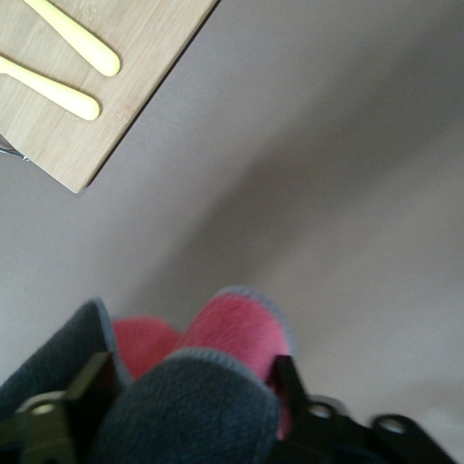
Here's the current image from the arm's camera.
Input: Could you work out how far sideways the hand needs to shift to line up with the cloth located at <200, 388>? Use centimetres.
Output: Right by 0.4 centimetres.
